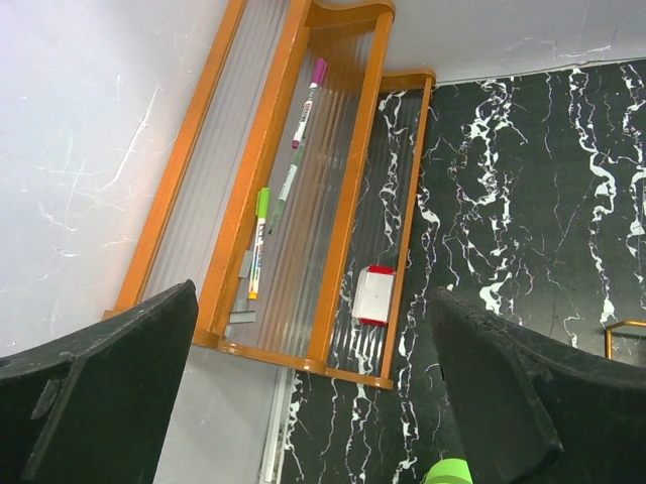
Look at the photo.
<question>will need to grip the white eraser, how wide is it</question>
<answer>Just about 4.8 centimeters.</answer>
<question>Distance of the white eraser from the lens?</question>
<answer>That's 53.8 centimeters.</answer>
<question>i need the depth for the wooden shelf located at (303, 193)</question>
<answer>Roughly 48.9 centimeters from the viewpoint.</answer>
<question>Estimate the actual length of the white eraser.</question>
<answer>Around 8.2 centimeters long.</answer>
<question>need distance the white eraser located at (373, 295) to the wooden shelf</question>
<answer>They're about 17.0 centimeters apart.</answer>
